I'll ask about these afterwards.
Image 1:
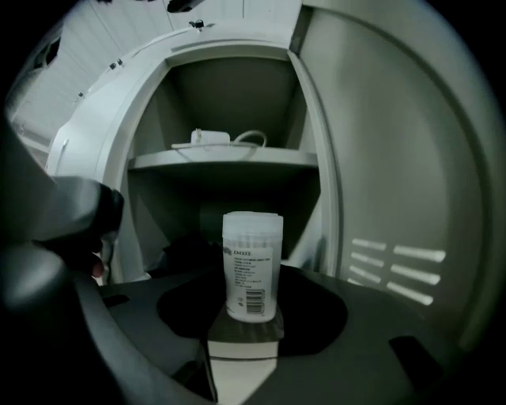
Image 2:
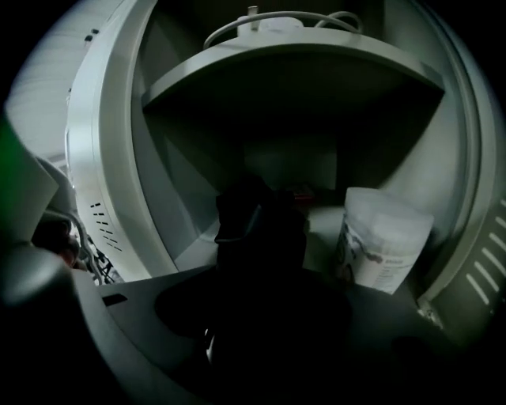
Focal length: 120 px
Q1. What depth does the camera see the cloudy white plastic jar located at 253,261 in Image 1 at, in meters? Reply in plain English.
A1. Its depth is about 0.072 metres.

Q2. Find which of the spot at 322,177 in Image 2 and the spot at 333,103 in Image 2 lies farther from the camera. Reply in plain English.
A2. It would be the spot at 322,177 in Image 2.

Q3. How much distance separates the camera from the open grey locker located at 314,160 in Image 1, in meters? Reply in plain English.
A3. Approximately 0.153 metres.

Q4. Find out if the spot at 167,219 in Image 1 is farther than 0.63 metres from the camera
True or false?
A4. false

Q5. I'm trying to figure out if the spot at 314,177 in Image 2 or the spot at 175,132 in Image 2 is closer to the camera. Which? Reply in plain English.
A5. The spot at 175,132 in Image 2 is closest.

